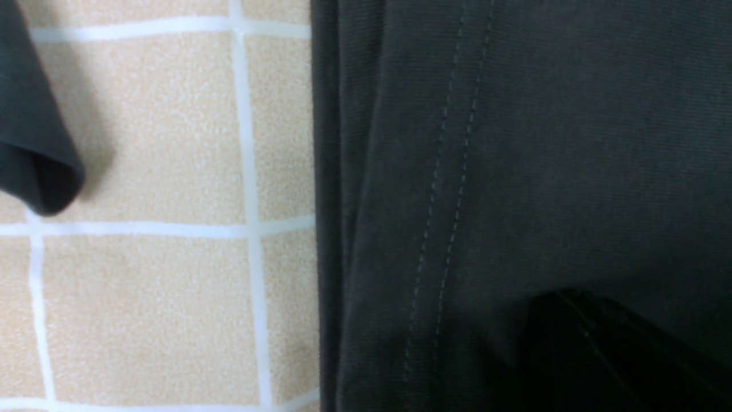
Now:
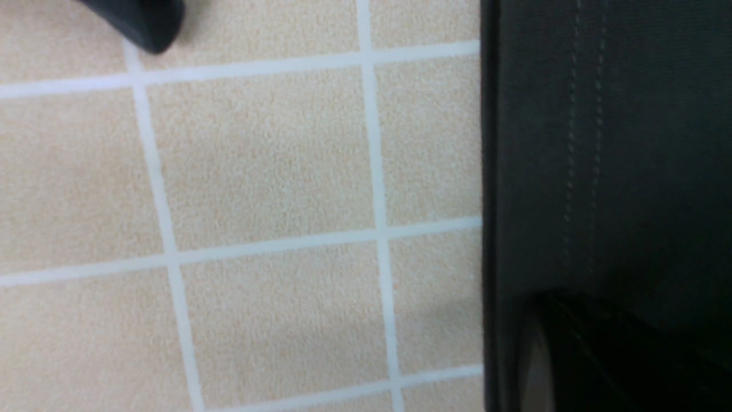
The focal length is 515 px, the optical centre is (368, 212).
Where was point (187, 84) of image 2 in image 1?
[85, 235]
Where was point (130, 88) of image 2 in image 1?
[28, 237]
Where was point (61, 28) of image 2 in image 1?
out of view
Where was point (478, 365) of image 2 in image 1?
out of view
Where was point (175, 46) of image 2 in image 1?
[75, 203]
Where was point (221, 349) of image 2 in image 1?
out of view
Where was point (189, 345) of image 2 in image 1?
out of view
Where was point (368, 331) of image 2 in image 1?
out of view
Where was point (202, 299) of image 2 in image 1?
out of view
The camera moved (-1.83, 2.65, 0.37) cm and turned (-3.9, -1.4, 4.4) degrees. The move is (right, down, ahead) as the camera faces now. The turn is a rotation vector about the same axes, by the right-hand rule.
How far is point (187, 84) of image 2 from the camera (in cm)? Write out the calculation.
Match in image 1: (85, 235)
Lens distortion: small
With the camera's turn undone = (85, 235) rotated by (3.9, 1.4, -4.4) degrees = (103, 221)
Parallax in y = 221 - 84 = 137 px
Pixels from centre = 221 - 212 = 9 px
Depth = (focal length * move down - pixels from centre * move ahead) / parallax = (515 * 2.65 - 9 * 0.37) / 137 = (1364.75 - 3.33) / 137 = 1361.42 / 137 = 9.9 cm
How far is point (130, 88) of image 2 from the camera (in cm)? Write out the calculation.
Match in image 1: (28, 237)
Lens distortion: small
With the camera's turn undone = (28, 237) rotated by (3.9, 1.4, -4.4) degrees = (48, 227)
Parallax in y = 227 - 88 = 139 px
Pixels from centre = 227 - 212 = 15 px
Depth = (focal length * move down - pixels from centre * move ahead) / parallax = (515 * 2.65 - 15 * 0.37) / 139 = (1364.75 - 5.55) / 139 = 1359.2 / 139 = 9.8 cm
